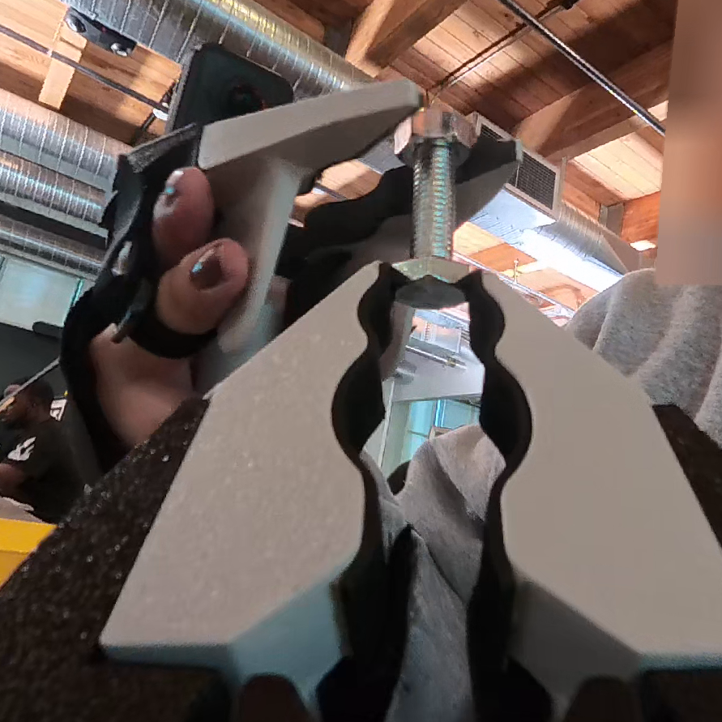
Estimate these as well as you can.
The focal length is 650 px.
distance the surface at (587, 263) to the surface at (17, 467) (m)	3.32
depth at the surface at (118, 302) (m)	0.20
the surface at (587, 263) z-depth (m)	4.03
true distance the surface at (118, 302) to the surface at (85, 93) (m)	5.54
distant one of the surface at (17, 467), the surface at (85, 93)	surface at (85, 93)
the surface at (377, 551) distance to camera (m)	0.08
